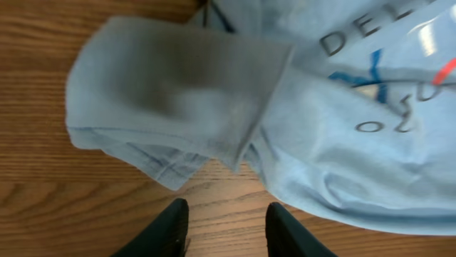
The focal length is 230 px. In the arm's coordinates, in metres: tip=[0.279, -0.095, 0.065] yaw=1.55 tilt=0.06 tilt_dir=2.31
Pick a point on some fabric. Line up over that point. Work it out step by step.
Fabric: pixel (349, 150)
Going straight down, the gripper lands at: (224, 158)
Gap right in the image ≈ 0.083 m
Gap up in the image ≈ -0.005 m (measured parallel to the ground, though from here the point appears above the landing spot)
Image right, in the arm's axes = (cos(yaw), sin(yaw)) = (cos(1.55), sin(1.55)) = (0.021, 1.000)
Image up, in the arm's axes = (-sin(yaw), cos(yaw)) = (-1.000, 0.021)
Move = gap right × image right + gap up × image up = 0.083 × (0.021, 1.000) + (-0.005) × (-1.000, 0.021) = (0.007, 0.083) m
Goal = tip + move = (0.279, -0.095) + (0.007, 0.083) = (0.286, -0.012) m
Length of the move = √(0.007² + 0.083²) = 0.083 m
Lined up already (within 0.02 m)? 0.083 ≥ 0.02, so no
